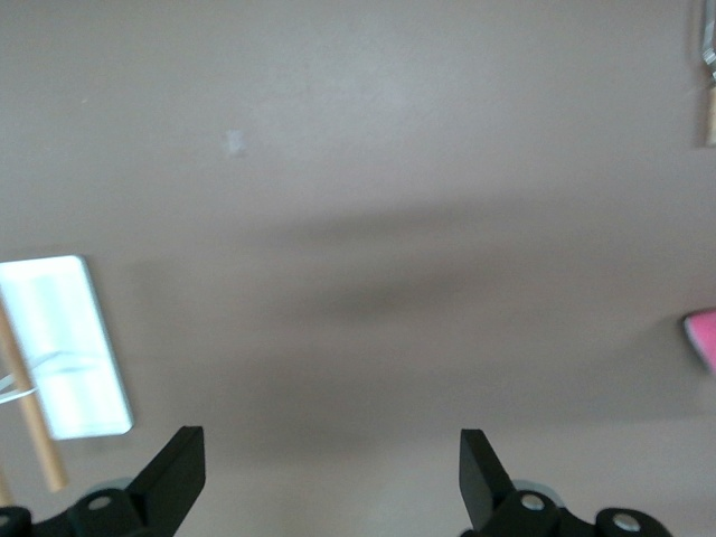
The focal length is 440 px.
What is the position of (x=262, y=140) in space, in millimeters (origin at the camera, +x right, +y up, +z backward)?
(-108, 145, -472)

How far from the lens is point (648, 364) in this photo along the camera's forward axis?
0.545 m

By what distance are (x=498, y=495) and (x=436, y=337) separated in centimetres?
42.9

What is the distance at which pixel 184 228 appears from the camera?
0.501 metres

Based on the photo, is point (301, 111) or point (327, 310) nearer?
point (301, 111)

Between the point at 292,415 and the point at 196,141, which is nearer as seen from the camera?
the point at 196,141

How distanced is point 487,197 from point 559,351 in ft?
0.720

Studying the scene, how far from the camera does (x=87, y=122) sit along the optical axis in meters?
0.468

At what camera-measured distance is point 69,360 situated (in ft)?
1.796

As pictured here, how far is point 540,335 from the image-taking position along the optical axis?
1.754ft

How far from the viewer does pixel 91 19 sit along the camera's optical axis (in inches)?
17.31

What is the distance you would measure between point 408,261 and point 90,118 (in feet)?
1.264

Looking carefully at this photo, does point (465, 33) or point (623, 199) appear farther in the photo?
point (623, 199)

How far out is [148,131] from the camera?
1.543ft

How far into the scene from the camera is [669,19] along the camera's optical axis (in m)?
0.436

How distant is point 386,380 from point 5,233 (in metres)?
0.488

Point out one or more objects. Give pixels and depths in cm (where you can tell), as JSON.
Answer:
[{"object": "white tray", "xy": [63, 348], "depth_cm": 54.3}, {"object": "cloth", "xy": [700, 337]}, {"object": "stick", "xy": [33, 414], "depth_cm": 44.5}]

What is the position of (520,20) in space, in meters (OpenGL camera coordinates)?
(0.162, 0.257, -0.437)
